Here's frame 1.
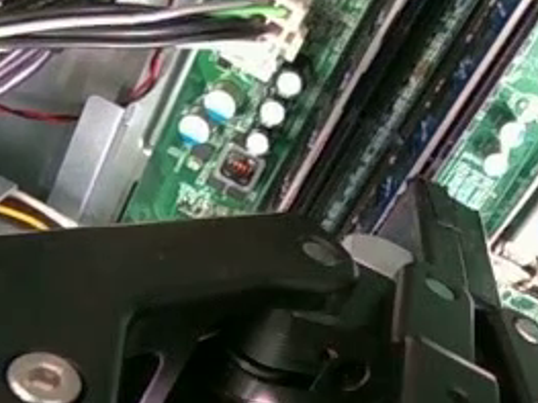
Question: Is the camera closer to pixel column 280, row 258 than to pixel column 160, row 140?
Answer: Yep.

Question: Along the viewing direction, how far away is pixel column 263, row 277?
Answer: Roughly 10.7 cm.

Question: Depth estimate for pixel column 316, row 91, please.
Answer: Roughly 20.7 cm.

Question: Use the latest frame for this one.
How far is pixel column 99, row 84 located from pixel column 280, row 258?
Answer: Roughly 13.8 cm.

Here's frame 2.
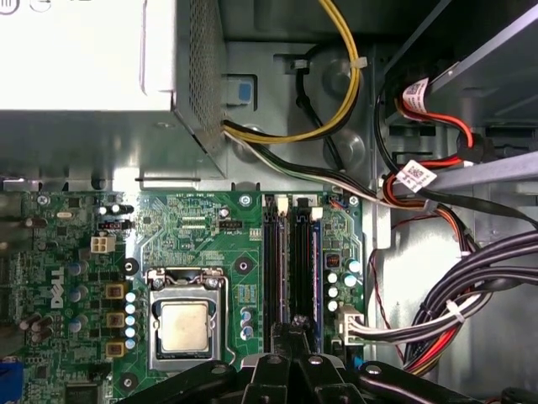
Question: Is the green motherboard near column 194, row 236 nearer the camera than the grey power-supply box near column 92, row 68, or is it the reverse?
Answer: The grey power-supply box.

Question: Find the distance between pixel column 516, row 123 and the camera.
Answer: Roughly 22.7 cm.

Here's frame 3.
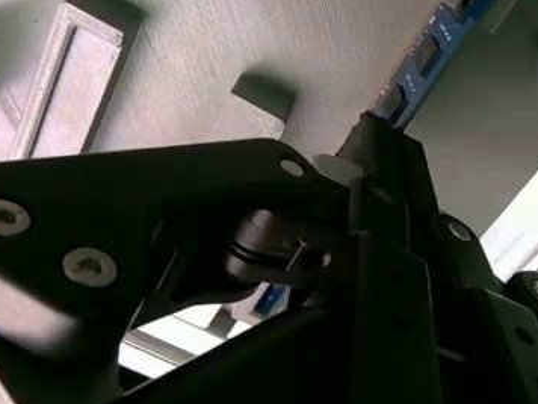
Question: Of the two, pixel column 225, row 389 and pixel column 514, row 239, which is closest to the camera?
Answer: Pixel column 225, row 389.

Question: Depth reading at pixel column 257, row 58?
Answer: Roughly 16.6 cm.

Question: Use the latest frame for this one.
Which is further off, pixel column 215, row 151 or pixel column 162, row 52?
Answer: Pixel column 162, row 52.

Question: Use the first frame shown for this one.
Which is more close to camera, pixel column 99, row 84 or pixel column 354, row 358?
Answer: Pixel column 354, row 358.

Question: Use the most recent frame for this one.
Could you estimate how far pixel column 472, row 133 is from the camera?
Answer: Roughly 16.7 cm.

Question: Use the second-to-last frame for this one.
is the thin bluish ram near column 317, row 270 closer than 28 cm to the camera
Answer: Yep.

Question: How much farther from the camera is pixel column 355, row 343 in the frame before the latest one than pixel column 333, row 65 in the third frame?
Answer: 3.7 cm.

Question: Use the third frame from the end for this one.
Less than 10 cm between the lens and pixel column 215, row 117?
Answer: Nope.

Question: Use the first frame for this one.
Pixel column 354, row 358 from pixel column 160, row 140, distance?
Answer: Roughly 12.8 cm.

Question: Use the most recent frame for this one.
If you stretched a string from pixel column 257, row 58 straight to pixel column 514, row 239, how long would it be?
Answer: Roughly 10.1 cm.

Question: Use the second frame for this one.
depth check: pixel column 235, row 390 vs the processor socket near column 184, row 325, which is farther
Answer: The processor socket near column 184, row 325.

